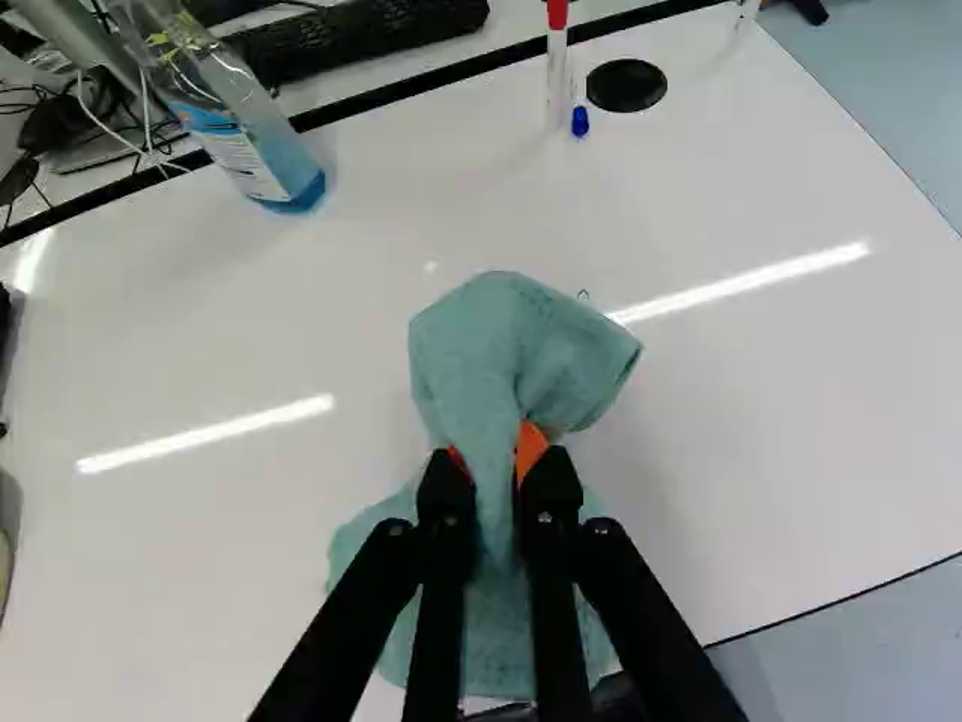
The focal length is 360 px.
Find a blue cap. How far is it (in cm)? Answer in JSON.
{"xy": [579, 116], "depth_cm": 37.1}
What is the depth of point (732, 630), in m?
0.224
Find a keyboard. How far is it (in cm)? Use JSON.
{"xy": [352, 30], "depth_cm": 44.0}
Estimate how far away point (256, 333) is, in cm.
34.5
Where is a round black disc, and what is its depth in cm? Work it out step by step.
Location: (623, 86)
Endpoints: (586, 85), (666, 85)
Size in the image = 666 − 586 = 80 px
Real size ≈ 8.6 cm
Depth = focal length × real size / size in the image = 360 × 8.6 / 80 = 38.7 cm
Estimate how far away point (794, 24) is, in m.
1.397
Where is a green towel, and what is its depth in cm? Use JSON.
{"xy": [505, 349], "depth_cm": 14.2}
